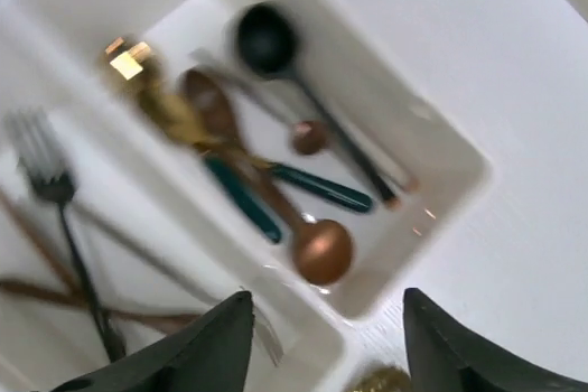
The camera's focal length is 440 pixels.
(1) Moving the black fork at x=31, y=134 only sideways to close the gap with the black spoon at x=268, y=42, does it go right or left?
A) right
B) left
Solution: A)
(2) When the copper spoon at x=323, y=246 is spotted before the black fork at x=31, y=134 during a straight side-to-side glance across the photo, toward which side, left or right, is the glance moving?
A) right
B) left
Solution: B)
